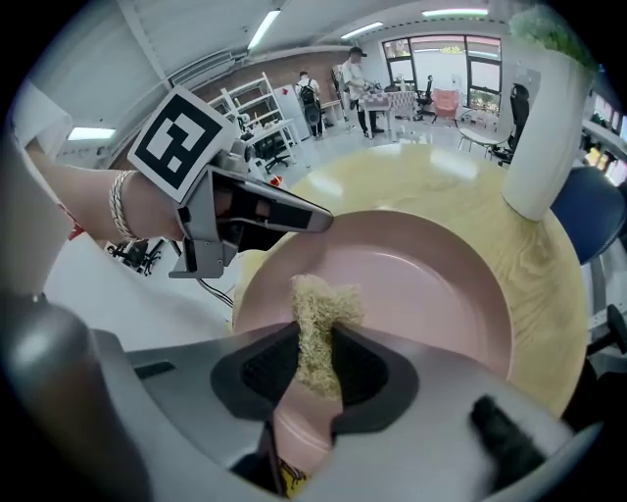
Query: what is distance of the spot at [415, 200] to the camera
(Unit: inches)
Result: 7 in
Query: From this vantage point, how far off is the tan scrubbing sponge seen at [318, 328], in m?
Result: 0.10 m
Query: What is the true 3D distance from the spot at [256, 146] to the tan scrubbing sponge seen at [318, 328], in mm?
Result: 2974 mm
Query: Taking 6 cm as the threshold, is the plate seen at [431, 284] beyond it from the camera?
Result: yes
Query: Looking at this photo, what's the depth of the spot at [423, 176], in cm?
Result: 21 cm
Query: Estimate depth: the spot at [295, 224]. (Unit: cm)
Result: 14 cm
